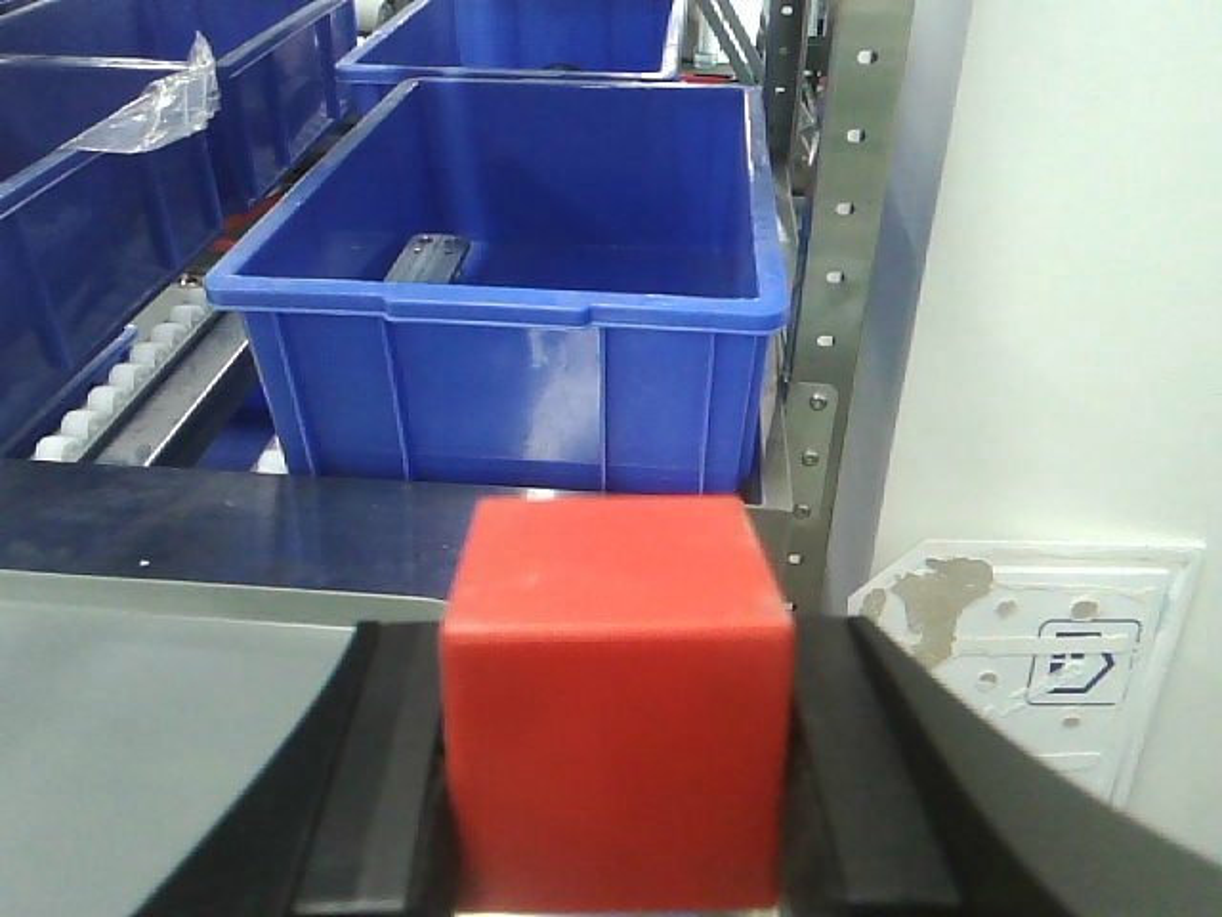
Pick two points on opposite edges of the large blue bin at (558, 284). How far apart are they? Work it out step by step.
Actual size ~ 34.5 cm
Opposite edges: (211, 274), (785, 291)
Apparent size = sqrt((785 - 211)**2 + (291 - 274)**2) = 574 px
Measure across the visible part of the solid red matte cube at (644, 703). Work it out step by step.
Actual size ~ 3.2 cm
Opposite edges: (445, 703), (789, 703)
Apparent size = 789 - 445 = 344 px
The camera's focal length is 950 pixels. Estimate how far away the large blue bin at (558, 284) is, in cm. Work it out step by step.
Distance from the camera = focal length * actual size / apparent size = 950 * 34.5 / 574 = 57.1 cm
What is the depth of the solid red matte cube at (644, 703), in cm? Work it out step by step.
Distance from the camera = focal length * actual size / apparent size = 950 * 3.2 / 344 = 8.8 cm
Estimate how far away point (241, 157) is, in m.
1.065
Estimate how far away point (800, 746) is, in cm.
9.0
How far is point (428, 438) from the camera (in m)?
0.627
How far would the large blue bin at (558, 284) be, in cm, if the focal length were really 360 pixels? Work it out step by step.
Distance from the camera = focal length * actual size / apparent size = 360 * 34.5 / 574 = 21.6 cm
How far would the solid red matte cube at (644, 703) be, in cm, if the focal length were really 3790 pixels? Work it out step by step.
Distance from the camera = focal length * actual size / apparent size = 3790 * 3.2 / 344 = 35.3 cm
